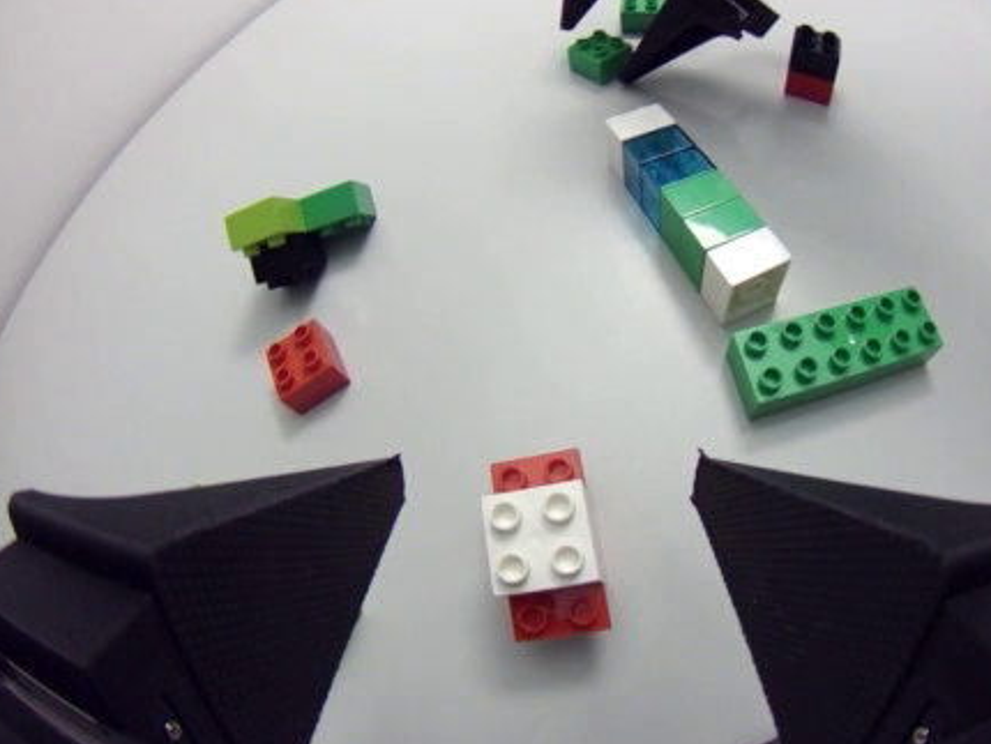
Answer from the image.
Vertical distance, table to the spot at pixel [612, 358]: 0.0 cm.
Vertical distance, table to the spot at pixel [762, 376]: 2.2 cm.
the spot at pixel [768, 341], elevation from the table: 2.2 cm.
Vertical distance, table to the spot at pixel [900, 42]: 0.0 cm.
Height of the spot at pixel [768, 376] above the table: 1.8 cm.
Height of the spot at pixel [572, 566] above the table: 4.9 cm.
